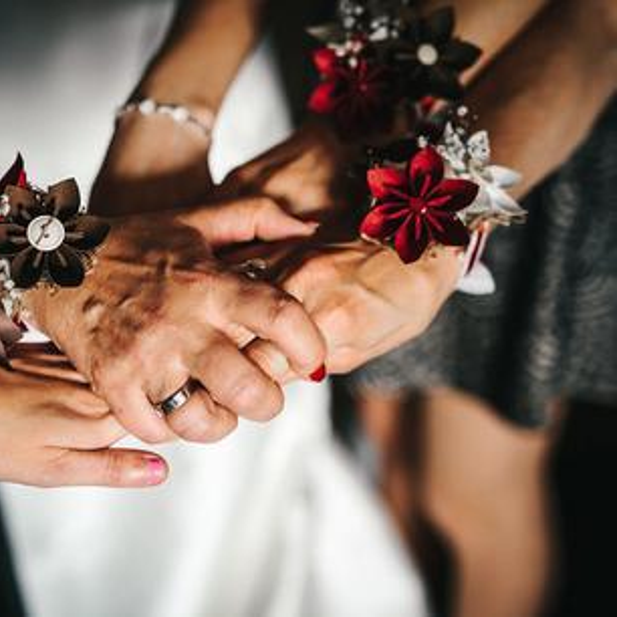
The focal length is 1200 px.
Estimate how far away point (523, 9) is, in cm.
75.6
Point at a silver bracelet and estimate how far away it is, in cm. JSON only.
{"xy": [168, 111], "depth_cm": 77.1}
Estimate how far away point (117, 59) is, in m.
0.92
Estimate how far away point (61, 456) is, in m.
0.64
